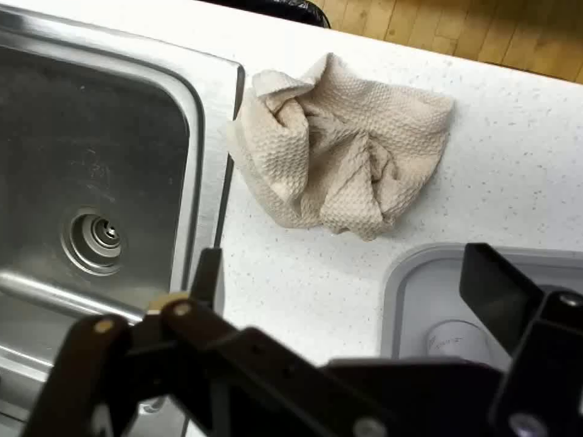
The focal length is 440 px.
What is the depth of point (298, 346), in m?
0.502
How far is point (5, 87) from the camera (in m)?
0.607
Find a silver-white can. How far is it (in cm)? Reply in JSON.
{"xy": [456, 338], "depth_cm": 44.9}
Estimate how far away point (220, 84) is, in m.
0.406
